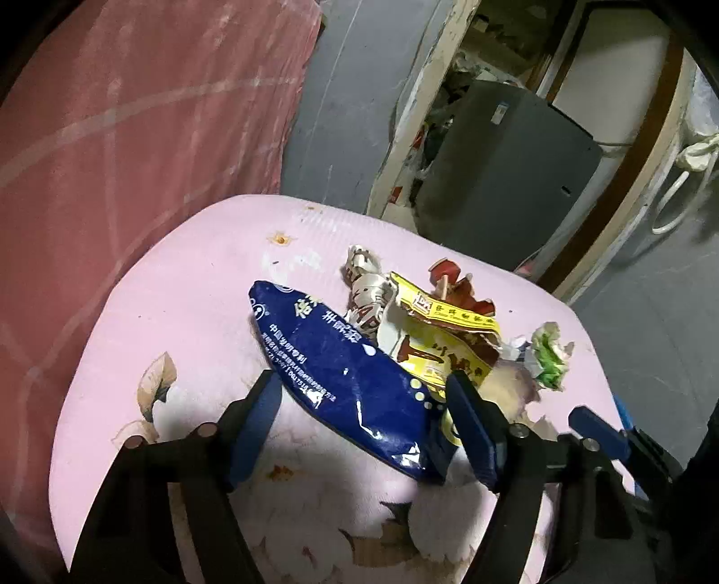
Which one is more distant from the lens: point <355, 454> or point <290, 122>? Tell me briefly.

The more distant is point <290, 122>.

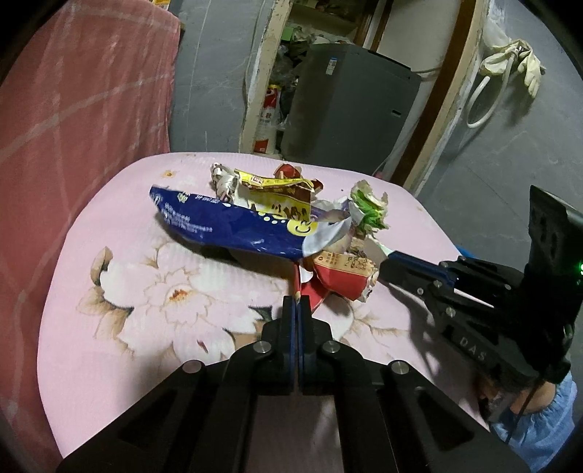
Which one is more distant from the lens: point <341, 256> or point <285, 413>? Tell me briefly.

The more distant is point <341, 256>.

